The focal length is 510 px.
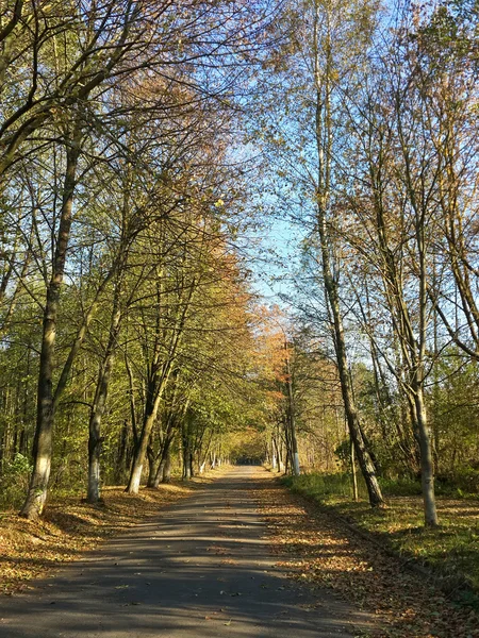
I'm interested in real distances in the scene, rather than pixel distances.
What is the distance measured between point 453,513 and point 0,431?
24.6 meters

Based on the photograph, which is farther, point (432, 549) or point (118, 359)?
point (118, 359)

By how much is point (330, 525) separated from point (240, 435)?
5278 cm

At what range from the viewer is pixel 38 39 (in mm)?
6684

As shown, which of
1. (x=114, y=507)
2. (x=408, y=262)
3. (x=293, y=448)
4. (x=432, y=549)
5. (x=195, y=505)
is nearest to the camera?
(x=432, y=549)

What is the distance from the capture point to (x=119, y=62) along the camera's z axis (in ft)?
26.2

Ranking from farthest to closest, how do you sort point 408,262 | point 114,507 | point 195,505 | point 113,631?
point 195,505
point 114,507
point 408,262
point 113,631

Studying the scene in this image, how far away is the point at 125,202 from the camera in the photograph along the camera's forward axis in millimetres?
10742

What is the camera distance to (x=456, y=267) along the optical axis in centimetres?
1191

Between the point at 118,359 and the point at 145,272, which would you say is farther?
the point at 118,359

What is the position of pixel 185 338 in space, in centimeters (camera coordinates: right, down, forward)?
(-177, 65, 1698)

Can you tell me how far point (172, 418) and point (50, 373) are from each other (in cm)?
1743

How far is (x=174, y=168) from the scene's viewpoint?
8.15 m

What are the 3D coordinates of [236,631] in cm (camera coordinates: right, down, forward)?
(-3, 321, 528)

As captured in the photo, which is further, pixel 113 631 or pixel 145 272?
pixel 145 272

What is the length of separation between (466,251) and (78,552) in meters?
10.5

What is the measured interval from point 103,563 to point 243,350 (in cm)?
993

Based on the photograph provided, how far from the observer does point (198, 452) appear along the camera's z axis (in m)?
51.6

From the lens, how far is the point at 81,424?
21.5 metres

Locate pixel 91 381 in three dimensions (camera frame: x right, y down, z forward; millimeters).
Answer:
(-5429, 2277, 18812)

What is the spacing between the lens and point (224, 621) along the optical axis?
5594 mm

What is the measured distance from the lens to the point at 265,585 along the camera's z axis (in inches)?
286

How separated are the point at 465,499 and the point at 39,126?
615 inches
